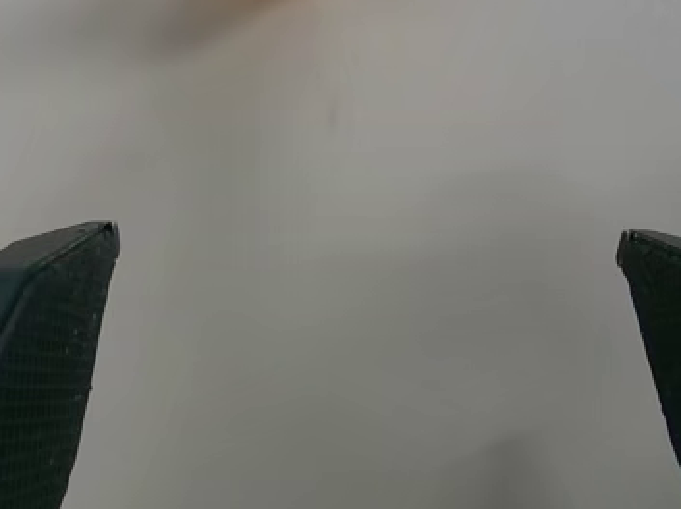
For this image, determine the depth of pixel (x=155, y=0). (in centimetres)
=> 18.9 cm
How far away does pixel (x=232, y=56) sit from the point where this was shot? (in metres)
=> 0.175 m
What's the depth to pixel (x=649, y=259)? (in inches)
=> 3.8 in
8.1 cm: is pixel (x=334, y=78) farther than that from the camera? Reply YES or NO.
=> YES
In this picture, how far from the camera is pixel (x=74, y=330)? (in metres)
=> 0.084 m
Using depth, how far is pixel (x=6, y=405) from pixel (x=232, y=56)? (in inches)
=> 4.9 in
